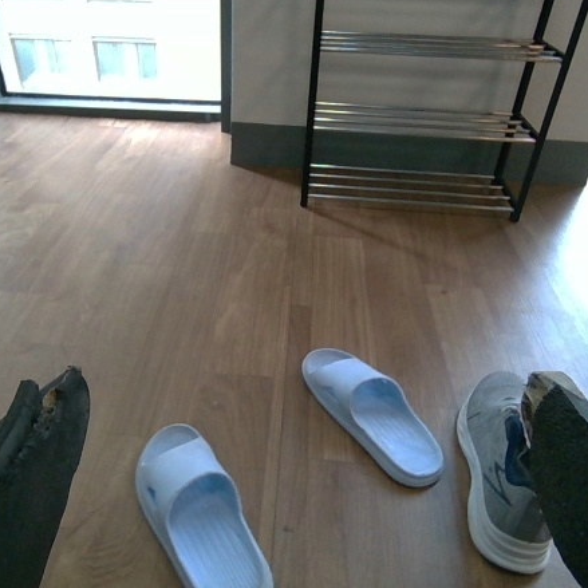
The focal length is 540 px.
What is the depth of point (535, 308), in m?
0.920
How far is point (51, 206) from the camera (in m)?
1.263
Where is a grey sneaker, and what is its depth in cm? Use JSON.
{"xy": [494, 474], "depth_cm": 59.6}
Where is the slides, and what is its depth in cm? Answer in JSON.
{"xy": [202, 509], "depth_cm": 57.8}
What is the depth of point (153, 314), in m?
0.908
